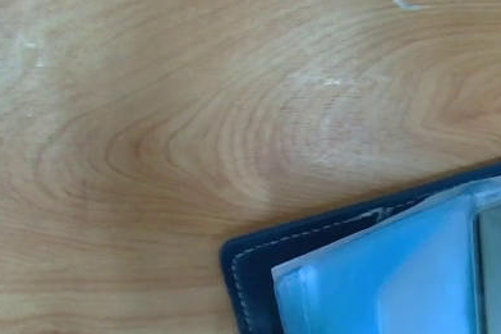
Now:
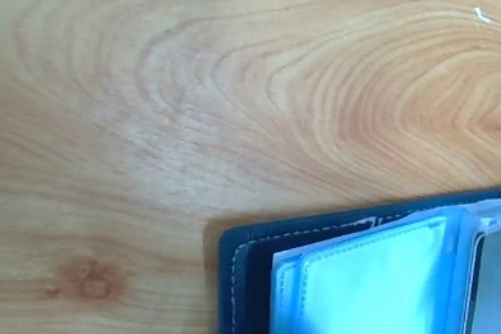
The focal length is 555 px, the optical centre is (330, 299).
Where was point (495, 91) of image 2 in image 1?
[451, 79]
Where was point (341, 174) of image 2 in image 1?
[276, 211]
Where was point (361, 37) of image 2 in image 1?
[254, 78]
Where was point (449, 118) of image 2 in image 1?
[394, 124]
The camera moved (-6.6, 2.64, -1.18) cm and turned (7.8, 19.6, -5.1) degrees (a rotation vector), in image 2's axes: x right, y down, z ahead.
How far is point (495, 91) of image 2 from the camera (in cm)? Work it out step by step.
Same point in image 1: (451, 79)
Lens distortion: small
Corrected for the turn = (451, 79) rotated by (-7.8, -19.6, 5.1) degrees = (273, 169)
Parallax in x = 273 - 495 = -222 px
Pixels from centre = 273 - 330 = -57 px
Depth = (focal length × move right - pixels from centre × move ahead) / parallax = (555 × (-6.6) - (-57) × (-1.18)) / (-222) = (-3663 - 67.26) / (-222) = -3730.26 / (-222) = 16.8 cm
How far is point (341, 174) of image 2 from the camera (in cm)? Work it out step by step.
Same point in image 1: (276, 211)
Lens distortion: small
Corrected for the turn = (276, 211) rotated by (-7.8, -19.6, 5.1) degrees = (77, 269)
Parallax in x = 77 - 341 = -264 px
Pixels from centre = 77 - 330 = -253 px
Depth = (focal length × move right - pixels from centre × move ahead) / parallax = (555 × (-6.6) - (-253) × (-1.18)) / (-264) = (-3663 - 298.54) / (-264) = -3961.54 / (-264) = 15.0 cm
